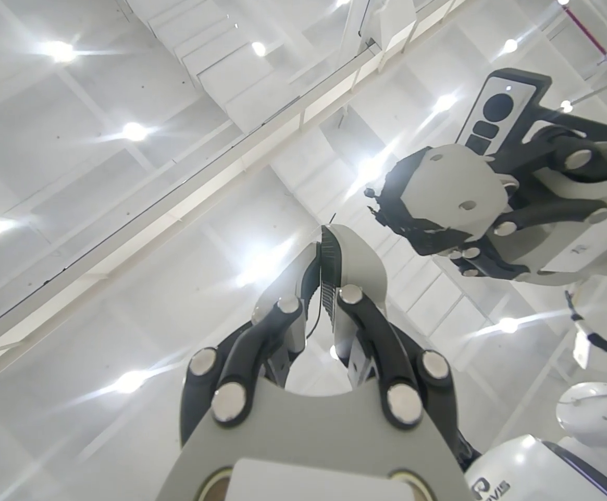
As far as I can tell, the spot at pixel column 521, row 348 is 3.4m from the camera.
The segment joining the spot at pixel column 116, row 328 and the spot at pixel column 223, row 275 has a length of 1.3m.
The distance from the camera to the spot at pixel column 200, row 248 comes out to 3.2m.
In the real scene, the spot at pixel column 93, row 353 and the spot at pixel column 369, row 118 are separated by 4.7m, point to point.
